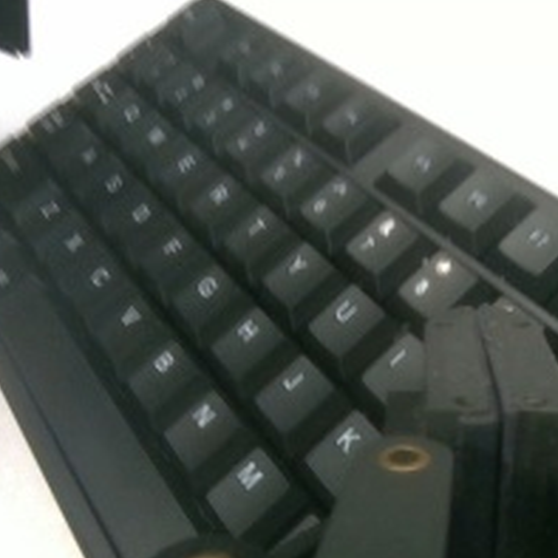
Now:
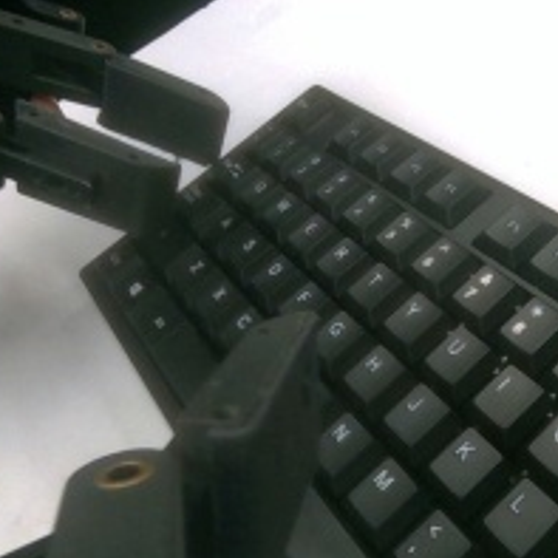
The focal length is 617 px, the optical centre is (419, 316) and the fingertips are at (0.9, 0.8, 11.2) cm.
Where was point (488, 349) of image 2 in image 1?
[383, 315]
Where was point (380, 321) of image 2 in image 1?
[259, 278]
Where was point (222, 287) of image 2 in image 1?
[77, 234]
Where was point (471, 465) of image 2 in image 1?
[354, 459]
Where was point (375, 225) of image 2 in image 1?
[261, 160]
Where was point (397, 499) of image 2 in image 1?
[265, 501]
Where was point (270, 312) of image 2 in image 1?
[134, 266]
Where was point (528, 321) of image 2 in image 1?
[432, 279]
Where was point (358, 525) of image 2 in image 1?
[214, 532]
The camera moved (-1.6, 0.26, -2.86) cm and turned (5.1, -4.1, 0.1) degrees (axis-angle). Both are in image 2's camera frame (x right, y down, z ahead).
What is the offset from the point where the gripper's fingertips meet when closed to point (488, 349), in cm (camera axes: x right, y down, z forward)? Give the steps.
In image 1: (383, 315)
Lens distortion: small
With the camera's turn undone = (383, 315) rotated by (-5.1, 4.1, -0.1) degrees = (427, 370)
Parallax in x = 427 - 488 = -61 px
Pixels from centre = 427 - 419 = 8 px
Depth = (focal length * move right - pixels from centre * move ahead) / parallax = (617 * (-1.6) - 8 * (-2.86)) / (-61) = (-987.2 - (-22.88)) / (-61) = -964.32 / (-61) = 15.8 cm
Right of the camera = (x - centre x) * depth / focal length = (488 - 419) * 15.8 / 617 = 1.8 cm
Down from the camera = (y - centre y) * depth / focal length = (349 - 316) * 15.8 / 617 = 0.8 cm
From the fingertips = (right, down, depth) - fingertips = (1.8, 0.8, 15.8) - (0.9, 0.8, 11.2) = (0.9, 0.0, 4.6) cm
Between the fingers? no
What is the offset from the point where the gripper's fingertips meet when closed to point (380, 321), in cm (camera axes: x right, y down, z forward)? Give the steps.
In image 1: (259, 278)
Lens distortion: small
With the camera's turn undone = (259, 278) rotated by (-5.1, 4.1, -0.1) degrees = (306, 333)
Parallax in x = 306 - 380 = -74 px
Pixels from centre = 306 - 419 = -113 px
Depth = (focal length * move right - pixels from centre * move ahead) / parallax = (617 * (-1.6) - (-113) * (-2.86)) / (-74) = (-987.2 - 323.18) / (-74) = -1310.38 / (-74) = 17.7 cm
Right of the camera = (x - centre x) * depth / focal length = (380 - 419) * 17.7 / 617 = -1.1 cm
Down from the camera = (y - centre y) * depth / focal length = (321 - 316) * 17.7 / 617 = 0.1 cm
From the fingertips = (right, down, depth) - fingertips = (-1.1, 0.1, 17.7) - (0.9, 0.8, 11.2) = (-2.0, -0.7, 6.5) cm
Between the fingers? no
